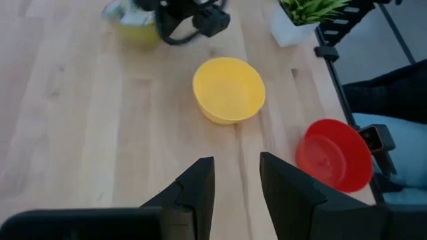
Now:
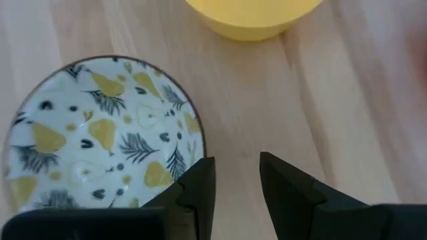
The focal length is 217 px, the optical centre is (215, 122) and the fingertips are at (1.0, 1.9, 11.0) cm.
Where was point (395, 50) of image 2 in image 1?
[283, 144]
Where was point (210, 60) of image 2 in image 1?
[198, 128]
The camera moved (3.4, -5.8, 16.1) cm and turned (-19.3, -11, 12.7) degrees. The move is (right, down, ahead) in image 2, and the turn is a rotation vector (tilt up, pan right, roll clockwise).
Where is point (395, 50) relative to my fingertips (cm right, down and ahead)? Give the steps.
Same point in image 1: (283, 144)
Lens distortion: small
Without the rotation = (283, 144) rotated by (19.3, 11, -12.7) degrees = (331, 46)
Parallax in x = 331 − 395 = -64 px
Pixels from centre = 331 − 215 = 116 px
Depth = (focal length × move right − pixels from centre × move ahead) / parallax = (217 × 3.4 − 116 × 16.1) / (-64) = (737.8 − 1867.6) / (-64) = -1129.8 / (-64) = 17.7 cm
Right of the camera ≈ 15.0 cm
Down from the camera ≈ -6.0 cm
From the fingertips = (right, down, depth) − fingertips = (15.0, -6.0, 17.7) − (1.0, 1.9, 11.0) = (14.0, -7.9, 6.7) cm
Between the fingers? no
